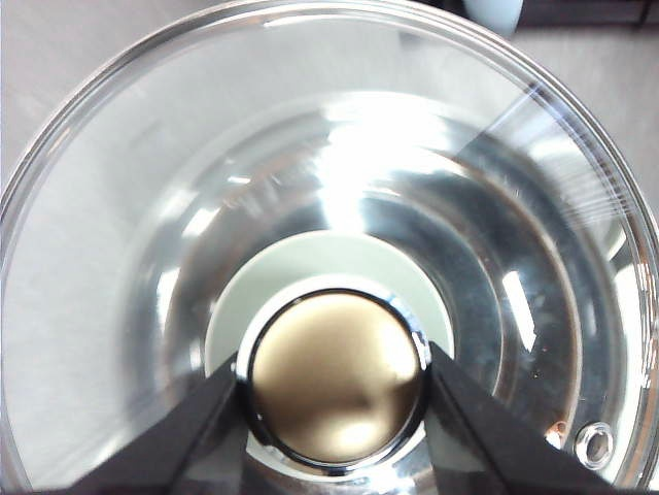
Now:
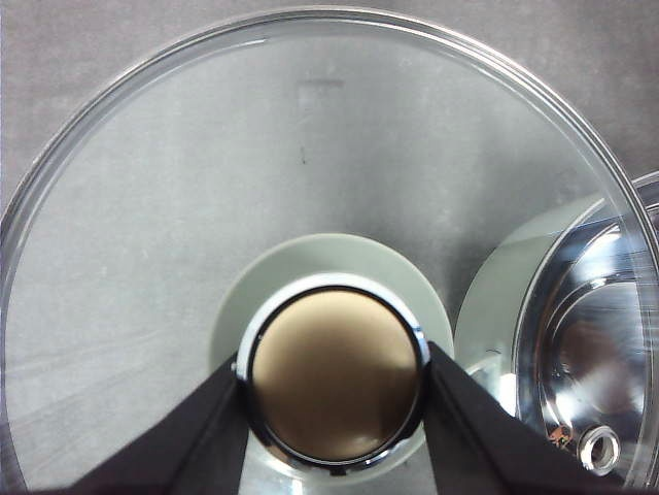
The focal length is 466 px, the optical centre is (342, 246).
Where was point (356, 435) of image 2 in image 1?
moved
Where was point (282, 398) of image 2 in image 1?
moved
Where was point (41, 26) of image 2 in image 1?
out of view
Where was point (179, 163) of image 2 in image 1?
out of view
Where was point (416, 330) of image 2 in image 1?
moved
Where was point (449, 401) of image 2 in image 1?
on the gripper
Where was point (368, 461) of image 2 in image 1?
moved
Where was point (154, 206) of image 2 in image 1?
out of view
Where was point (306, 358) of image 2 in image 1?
moved
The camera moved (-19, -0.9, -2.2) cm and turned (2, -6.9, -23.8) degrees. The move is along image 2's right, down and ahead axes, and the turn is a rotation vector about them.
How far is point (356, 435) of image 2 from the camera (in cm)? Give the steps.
In image 1: it moved, so can't triangulate
Depth by eye ~ 10.5 cm
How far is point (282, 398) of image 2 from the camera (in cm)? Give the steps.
In image 1: it moved, so can't triangulate
Depth by eye ~ 10.5 cm
